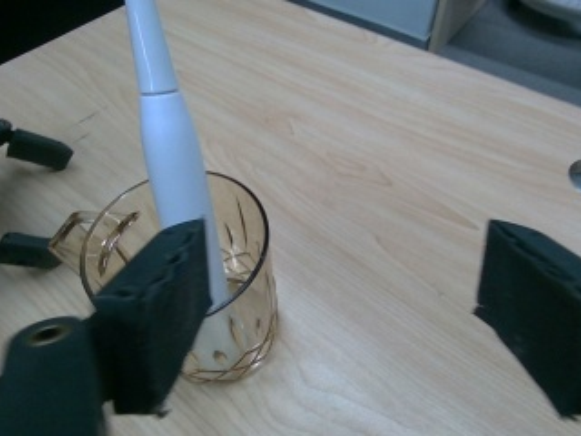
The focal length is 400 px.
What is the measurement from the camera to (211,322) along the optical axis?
0.154 meters

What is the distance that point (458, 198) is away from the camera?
0.296m

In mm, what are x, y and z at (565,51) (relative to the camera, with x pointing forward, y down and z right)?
(1403, -619, 1023)

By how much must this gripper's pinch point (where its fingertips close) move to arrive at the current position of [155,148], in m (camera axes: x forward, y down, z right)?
(0.048, -0.034, -0.069)

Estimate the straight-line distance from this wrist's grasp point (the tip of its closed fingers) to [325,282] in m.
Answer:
0.154

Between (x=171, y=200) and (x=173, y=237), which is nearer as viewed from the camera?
(x=173, y=237)

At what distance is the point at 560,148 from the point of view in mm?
323

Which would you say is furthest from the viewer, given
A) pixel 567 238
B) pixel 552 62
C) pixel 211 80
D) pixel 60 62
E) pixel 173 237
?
pixel 552 62

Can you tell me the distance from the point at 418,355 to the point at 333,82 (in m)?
0.269

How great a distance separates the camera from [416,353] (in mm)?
230

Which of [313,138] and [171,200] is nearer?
[171,200]

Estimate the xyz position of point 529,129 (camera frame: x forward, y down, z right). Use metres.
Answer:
(0.337, -0.078, 0.212)

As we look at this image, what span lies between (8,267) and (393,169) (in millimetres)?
289

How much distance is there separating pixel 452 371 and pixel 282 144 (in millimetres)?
216

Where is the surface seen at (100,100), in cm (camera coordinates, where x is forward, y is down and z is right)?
(38.7, -11.3, -18.2)

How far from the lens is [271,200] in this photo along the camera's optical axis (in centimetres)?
30.4

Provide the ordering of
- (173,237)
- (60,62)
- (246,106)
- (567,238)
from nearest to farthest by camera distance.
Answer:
(173,237) → (567,238) → (246,106) → (60,62)

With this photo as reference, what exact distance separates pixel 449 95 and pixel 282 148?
0.172 m

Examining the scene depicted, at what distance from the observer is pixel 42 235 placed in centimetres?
29.7

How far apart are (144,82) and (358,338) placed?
0.589 ft

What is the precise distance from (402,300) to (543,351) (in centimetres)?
18.3

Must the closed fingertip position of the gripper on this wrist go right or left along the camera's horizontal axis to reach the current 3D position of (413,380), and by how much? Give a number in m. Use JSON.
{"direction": "right", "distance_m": 0.055}

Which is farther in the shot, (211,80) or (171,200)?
(211,80)

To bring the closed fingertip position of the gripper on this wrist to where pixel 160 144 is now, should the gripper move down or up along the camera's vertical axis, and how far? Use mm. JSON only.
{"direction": "up", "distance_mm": 36}

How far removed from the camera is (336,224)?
0.946ft

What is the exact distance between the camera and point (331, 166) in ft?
1.059

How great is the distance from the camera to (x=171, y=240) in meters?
0.087
